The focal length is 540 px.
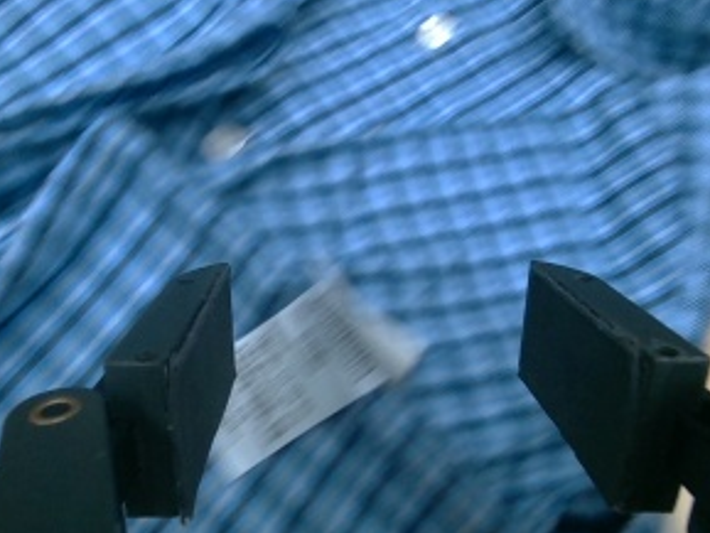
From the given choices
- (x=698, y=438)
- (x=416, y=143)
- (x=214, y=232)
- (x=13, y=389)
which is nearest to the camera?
(x=698, y=438)

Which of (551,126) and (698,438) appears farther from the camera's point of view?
(551,126)

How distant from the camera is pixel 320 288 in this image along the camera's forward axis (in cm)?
14.3

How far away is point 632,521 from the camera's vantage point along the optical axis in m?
0.118

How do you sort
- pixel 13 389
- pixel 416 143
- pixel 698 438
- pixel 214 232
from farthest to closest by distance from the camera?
pixel 416 143 > pixel 214 232 > pixel 13 389 > pixel 698 438

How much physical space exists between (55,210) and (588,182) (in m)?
0.152

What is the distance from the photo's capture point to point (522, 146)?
0.566ft

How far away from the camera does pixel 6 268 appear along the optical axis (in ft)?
0.385

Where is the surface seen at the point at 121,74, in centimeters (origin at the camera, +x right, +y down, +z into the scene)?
(-6.3, -5.1, 14.0)

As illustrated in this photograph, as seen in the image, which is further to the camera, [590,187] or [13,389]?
[590,187]

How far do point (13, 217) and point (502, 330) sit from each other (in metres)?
0.130

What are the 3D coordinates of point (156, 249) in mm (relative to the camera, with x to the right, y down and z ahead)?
(-50, -4, 131)

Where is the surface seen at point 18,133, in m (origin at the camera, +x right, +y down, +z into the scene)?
(-0.085, -0.033, 0.130)

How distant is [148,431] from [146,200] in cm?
8.1

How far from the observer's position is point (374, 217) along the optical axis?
0.155 meters

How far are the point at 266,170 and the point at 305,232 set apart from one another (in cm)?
2.2

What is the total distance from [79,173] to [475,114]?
0.391ft

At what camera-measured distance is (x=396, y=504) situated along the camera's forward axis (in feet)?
0.416

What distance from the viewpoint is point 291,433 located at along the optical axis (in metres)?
0.129

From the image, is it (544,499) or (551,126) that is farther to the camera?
(551,126)

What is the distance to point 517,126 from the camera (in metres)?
0.175

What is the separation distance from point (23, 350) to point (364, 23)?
142 mm

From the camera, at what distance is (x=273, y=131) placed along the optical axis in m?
0.157
